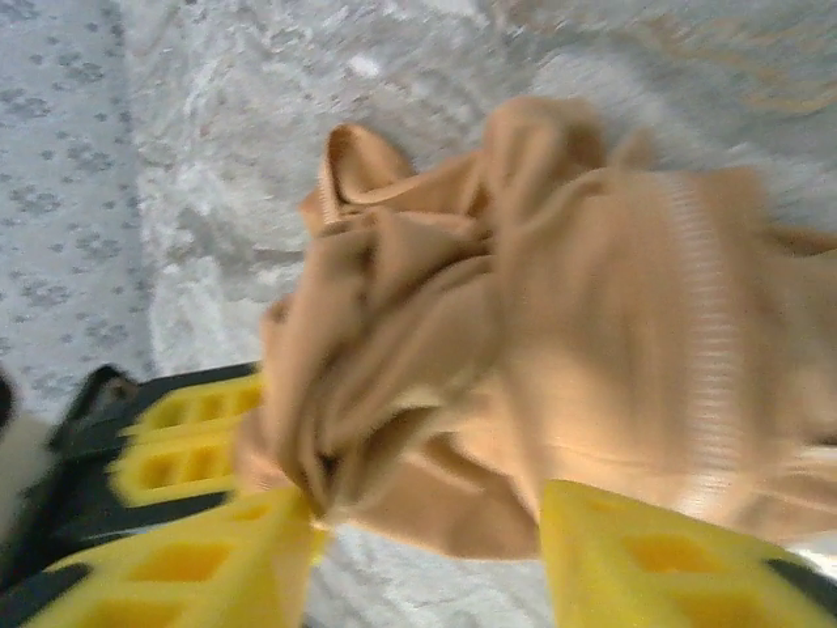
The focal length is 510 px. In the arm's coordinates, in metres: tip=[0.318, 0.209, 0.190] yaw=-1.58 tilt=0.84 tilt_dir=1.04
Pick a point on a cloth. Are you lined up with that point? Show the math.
Cloth: at (597, 261)
Where the gripper would land if lowered vertically: (705, 373)
Gap right in the image ≈ -0.004 m
Gap up in the image ≈ 0.047 m
Image right, in the arm's axes = (cos(yaw), sin(yaw)) = (cos(-1.58), sin(-1.58)) = (-0.009, -1.000)
Image up, in the arm's axes = (-sin(yaw), cos(yaw)) = (1.000, -0.009)
Move = gap right × image right + gap up × image up = -0.004 × (-0.009, -1.000) + 0.047 × (1.000, -0.009) = (0.047, 0.004) m
Goal = tip + move = (0.318, 0.209) + (0.047, 0.004) = (0.365, 0.213) m
Length of the move = √(0.047² + 0.004²) = 0.047 m
Lined up (within 0.02 m)? 0.047 ≥ 0.02, so no
